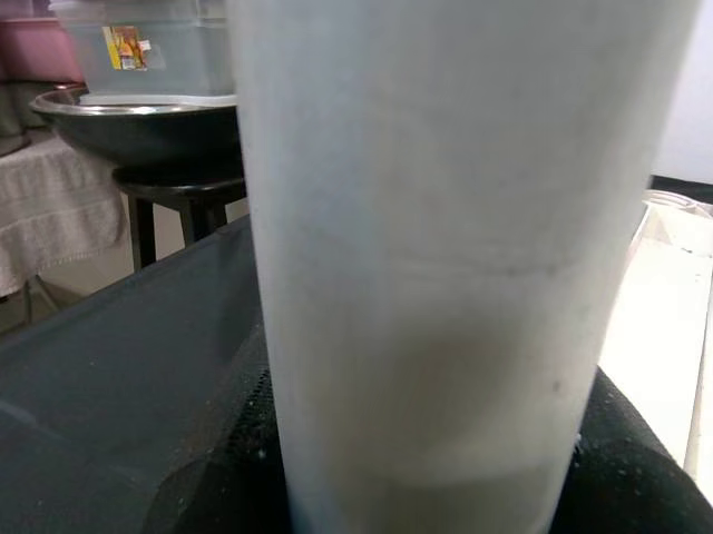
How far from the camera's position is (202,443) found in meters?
0.063

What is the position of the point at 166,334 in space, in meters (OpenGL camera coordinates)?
(-0.125, -0.047, -0.298)

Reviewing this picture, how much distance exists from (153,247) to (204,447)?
88.3 centimetres

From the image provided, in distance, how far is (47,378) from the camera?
259 mm

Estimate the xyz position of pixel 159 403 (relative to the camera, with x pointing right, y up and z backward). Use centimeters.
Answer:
(-10.6, -7.7, -24.5)

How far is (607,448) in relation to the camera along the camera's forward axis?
0.063 metres

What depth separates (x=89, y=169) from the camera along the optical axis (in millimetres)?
871

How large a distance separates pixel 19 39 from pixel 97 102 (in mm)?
170

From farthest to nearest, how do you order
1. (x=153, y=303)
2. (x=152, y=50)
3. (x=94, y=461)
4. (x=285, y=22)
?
(x=152, y=50), (x=153, y=303), (x=94, y=461), (x=285, y=22)

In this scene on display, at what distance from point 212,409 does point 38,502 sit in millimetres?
188

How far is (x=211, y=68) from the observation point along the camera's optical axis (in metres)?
0.623

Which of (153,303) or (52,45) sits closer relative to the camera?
(153,303)

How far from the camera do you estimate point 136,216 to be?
0.811 metres

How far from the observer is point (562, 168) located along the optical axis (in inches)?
1.86

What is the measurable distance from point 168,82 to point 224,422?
0.706 metres

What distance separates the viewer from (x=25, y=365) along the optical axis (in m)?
0.268

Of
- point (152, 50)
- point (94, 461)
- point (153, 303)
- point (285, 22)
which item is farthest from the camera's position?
point (152, 50)

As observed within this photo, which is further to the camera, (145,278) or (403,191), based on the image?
(145,278)

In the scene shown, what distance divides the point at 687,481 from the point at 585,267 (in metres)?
0.035

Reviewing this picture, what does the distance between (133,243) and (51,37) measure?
355 mm

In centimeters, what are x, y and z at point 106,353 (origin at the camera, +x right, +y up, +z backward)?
(-15.5, -5.6, -28.0)

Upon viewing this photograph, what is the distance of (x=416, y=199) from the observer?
48mm

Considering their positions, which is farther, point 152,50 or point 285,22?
point 152,50
